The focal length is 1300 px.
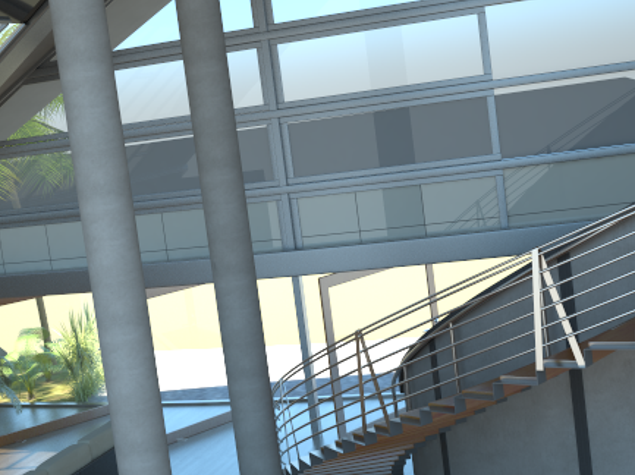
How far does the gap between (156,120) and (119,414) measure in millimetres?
7035

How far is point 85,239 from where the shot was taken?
9.03m

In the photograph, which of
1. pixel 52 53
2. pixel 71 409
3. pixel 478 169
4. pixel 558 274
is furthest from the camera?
pixel 71 409

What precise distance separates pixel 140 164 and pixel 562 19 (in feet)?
17.1

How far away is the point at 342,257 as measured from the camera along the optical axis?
48.6 ft

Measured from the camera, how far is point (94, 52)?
8842 mm

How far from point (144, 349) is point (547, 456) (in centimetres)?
339

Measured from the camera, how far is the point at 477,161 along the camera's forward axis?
14598 mm

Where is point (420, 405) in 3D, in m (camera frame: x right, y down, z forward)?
(0.93, 1.54, 11.96)

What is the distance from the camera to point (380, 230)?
15.0 metres

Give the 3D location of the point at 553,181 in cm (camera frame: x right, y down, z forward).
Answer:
(257, -61, 1449)

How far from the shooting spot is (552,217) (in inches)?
573

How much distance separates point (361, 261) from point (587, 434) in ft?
16.9

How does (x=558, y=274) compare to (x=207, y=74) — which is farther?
(x=207, y=74)

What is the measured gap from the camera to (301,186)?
15.1 meters

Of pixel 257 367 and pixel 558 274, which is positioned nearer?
pixel 558 274

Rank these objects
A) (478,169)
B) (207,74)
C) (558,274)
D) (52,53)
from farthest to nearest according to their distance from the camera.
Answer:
(52,53)
(478,169)
(207,74)
(558,274)

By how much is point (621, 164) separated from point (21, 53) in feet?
22.5

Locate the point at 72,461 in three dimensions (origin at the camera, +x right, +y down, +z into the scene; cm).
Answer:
(-234, 214, 1228)

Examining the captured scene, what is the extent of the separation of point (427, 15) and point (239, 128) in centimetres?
252

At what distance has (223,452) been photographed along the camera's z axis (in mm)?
15267

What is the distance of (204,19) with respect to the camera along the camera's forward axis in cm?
1101

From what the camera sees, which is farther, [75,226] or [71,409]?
[71,409]
